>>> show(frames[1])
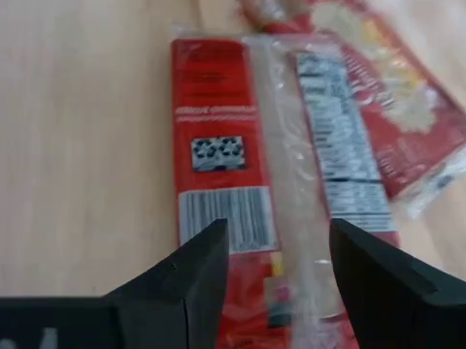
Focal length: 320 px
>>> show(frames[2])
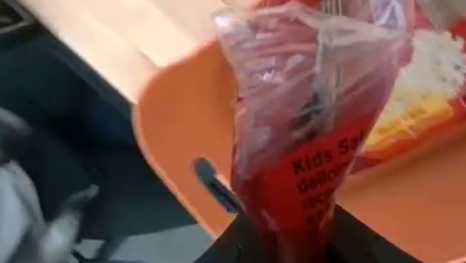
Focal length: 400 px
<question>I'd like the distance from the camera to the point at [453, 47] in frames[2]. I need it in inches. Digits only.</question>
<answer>10.2</answer>
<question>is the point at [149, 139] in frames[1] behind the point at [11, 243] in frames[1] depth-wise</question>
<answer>Yep</answer>
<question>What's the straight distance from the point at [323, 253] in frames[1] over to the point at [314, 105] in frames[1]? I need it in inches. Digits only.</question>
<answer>3.0</answer>
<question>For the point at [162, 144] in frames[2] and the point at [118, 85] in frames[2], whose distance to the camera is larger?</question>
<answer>point at [118, 85] in frames[2]</answer>
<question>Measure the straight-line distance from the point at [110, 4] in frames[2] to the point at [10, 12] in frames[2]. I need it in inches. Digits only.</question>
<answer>4.1</answer>
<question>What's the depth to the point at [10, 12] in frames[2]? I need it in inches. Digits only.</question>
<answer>15.3</answer>
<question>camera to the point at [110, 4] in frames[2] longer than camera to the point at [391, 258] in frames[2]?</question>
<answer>Yep</answer>
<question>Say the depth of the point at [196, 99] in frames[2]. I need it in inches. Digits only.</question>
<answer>11.6</answer>
